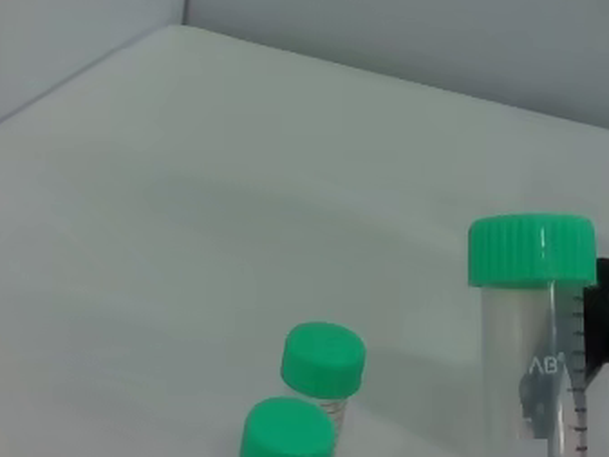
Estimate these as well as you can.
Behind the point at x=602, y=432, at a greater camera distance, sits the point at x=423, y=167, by 21.0 centimeters.
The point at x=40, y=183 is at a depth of 57.5 centimeters.
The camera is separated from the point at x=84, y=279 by 50.2 centimeters.
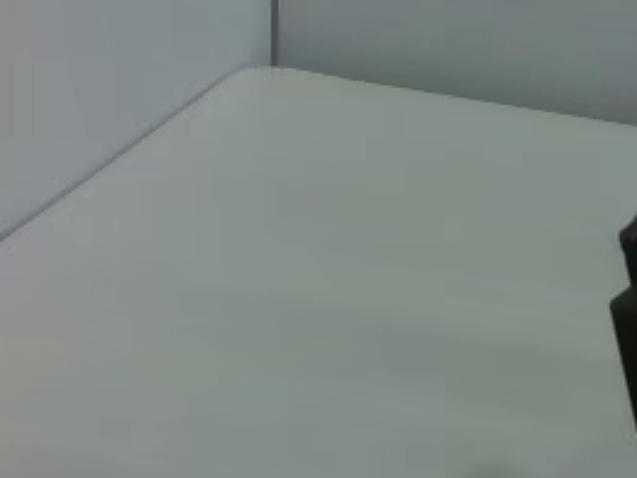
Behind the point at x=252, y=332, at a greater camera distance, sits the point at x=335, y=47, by 27.9 centimeters.
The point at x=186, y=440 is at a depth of 49.0 centimeters.
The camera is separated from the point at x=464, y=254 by 62.7 centimeters.
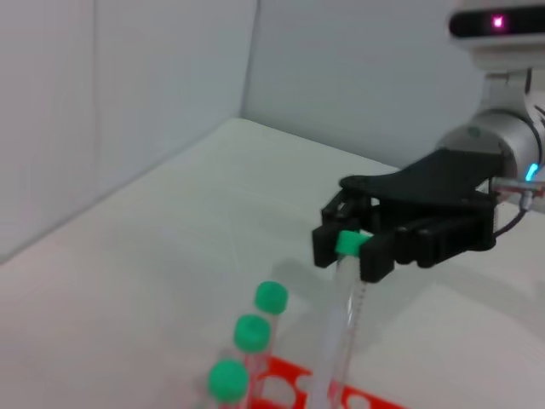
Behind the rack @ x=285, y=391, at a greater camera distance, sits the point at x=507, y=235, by 35.3 centimeters.
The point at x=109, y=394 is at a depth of 38.3 centimeters.
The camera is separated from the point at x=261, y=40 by 83.5 centimeters.
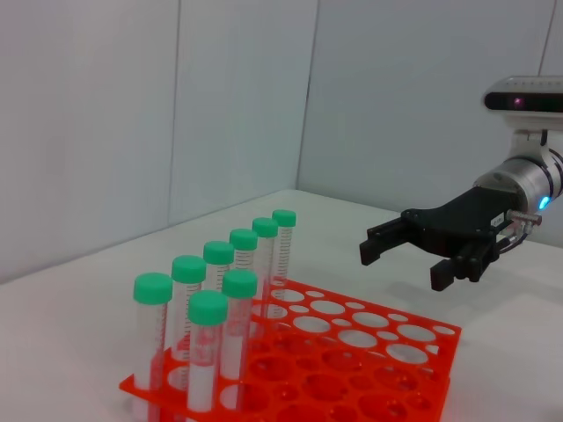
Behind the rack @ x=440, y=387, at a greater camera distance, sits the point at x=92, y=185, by 27.3 centimeters.
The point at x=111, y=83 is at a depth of 60.5 centimeters.
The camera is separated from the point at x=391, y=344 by 39.2 centimeters.
